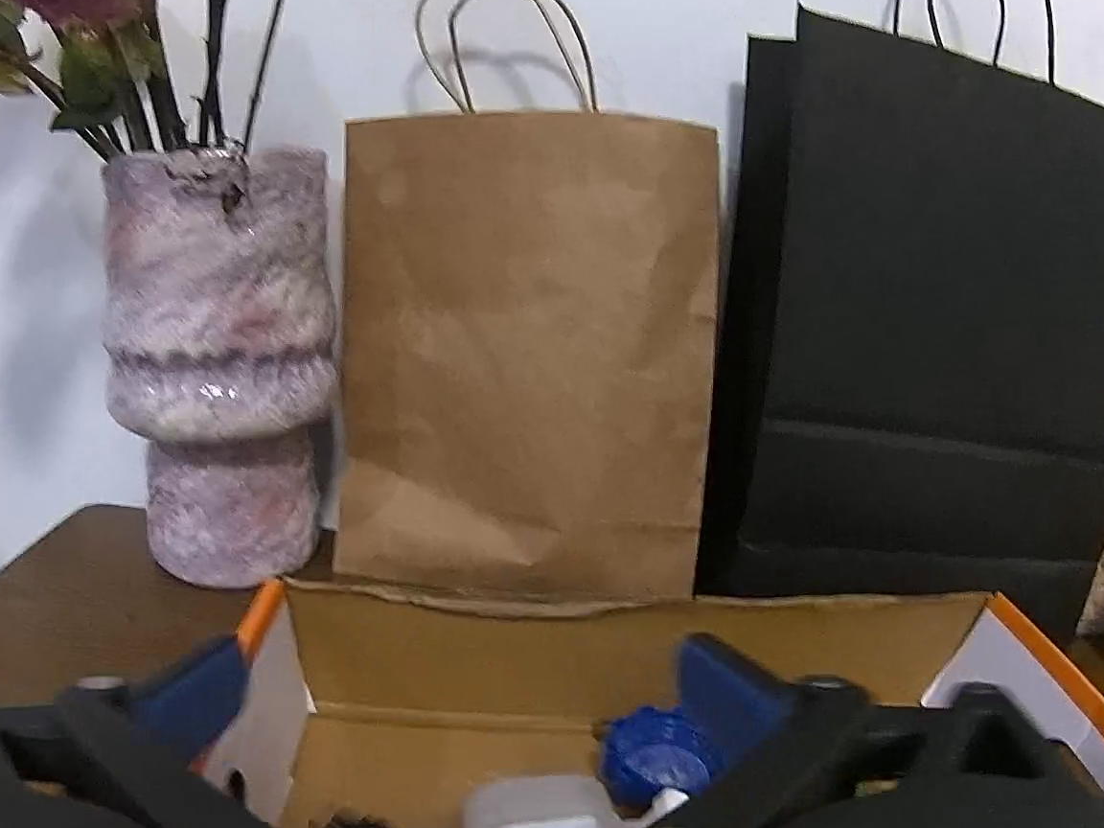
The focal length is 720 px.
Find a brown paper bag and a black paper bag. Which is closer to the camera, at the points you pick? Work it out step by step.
Brown paper bag: pixel (528, 260), depth ≈ 35.4 cm
Black paper bag: pixel (944, 299), depth ≈ 28.1 cm
Depths: 28.1 < 35.4
Closer: black paper bag
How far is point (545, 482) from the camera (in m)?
0.376
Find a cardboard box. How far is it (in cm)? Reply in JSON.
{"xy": [384, 701], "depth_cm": 29.3}
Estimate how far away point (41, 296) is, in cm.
46.6
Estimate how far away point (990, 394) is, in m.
0.290
